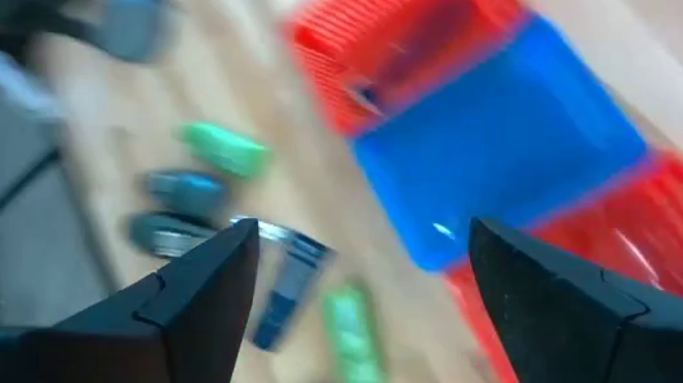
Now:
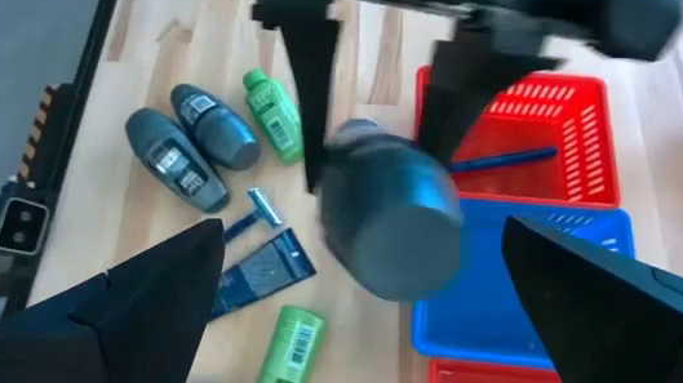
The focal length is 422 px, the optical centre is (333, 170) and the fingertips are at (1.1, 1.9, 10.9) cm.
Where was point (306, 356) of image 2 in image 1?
[357, 327]
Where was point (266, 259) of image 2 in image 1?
[293, 271]
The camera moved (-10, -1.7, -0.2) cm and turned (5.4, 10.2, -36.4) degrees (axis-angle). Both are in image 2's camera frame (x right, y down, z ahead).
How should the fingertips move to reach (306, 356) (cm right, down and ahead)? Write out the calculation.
Same point in image 1: (357, 327)
Lens distortion: small
Corrected for the turn = (357, 327) rotated by (-5.4, -10.2, 36.4) degrees = (168, 335)
Shift in x = 168 - 306 = -138 px
Pixels from centre = 168 - 333 = -165 px
Depth = (focal length × move right - pixels from centre × move ahead) / shift = (422 × (-10) - (-165) × (-0.2)) / (-138) = (-4220 - 33) / (-138) = -4253 / (-138) = 30.8 cm
Right of the camera = (x - centre x) × depth / focal length = (306 - 333) × 30.8 / 422 = -2.0 cm
Down from the camera = (y - centre y) × depth / focal length = (356 - 170) × 30.8 / 422 = 13.6 cm
From the fingertips = (right, down, depth) - fingertips = (-2.0, 13.6, 30.8) - (1.1, 1.9, 10.9) = (-3.1, 11.7, 19.9) cm
Would closing now pinch that exact spot? no
